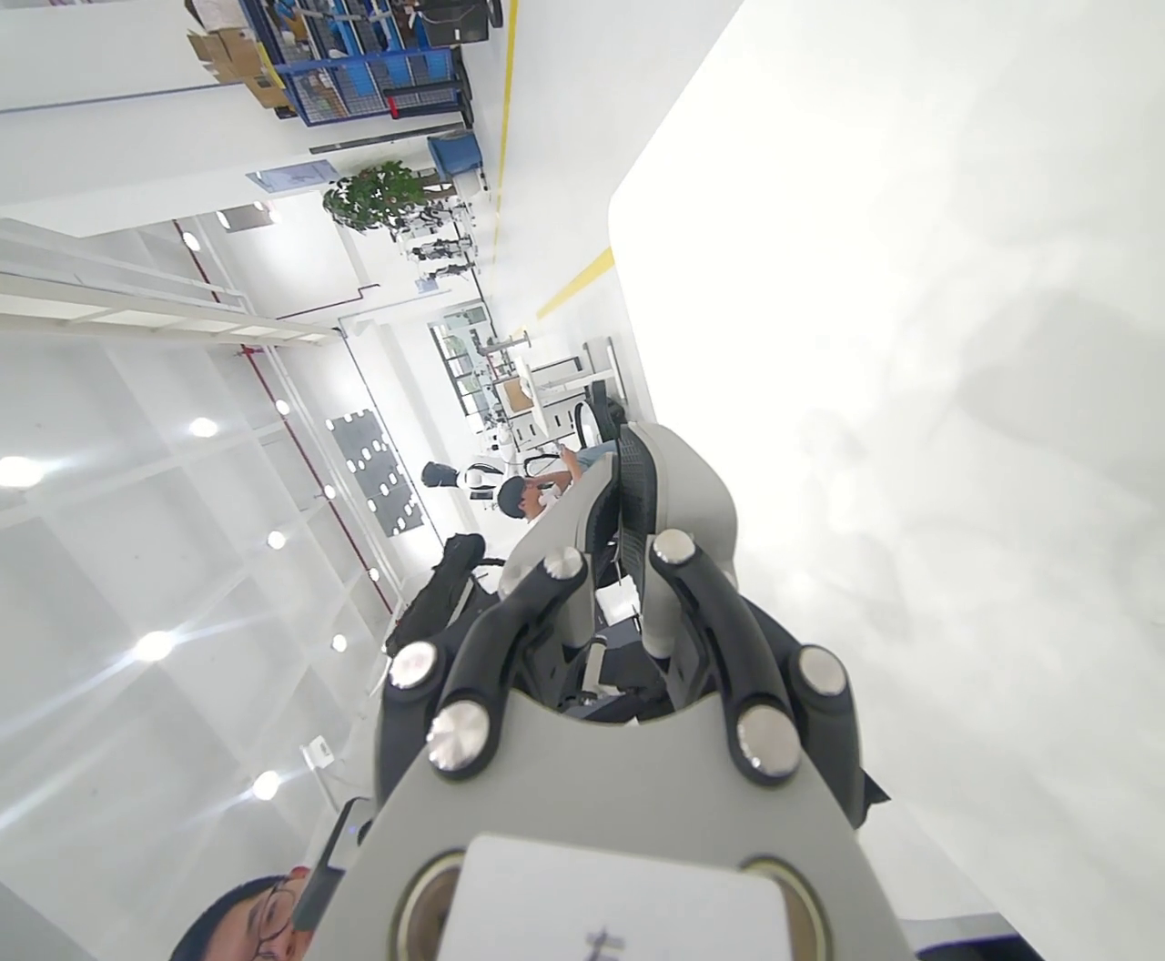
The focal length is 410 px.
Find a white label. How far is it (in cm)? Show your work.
Position in the image: (528, 899)
Opposite edges: (455, 898), (781, 898)
Size in pixels = 781 − 455 = 326 px
Physical size ≈ 3.4 cm
Depth = focal length × physical size / size in pixels = 410 × 3.4 / 326 = 4.3 cm
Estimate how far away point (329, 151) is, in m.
4.131
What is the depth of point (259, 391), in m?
5.633
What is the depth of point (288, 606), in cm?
475.2
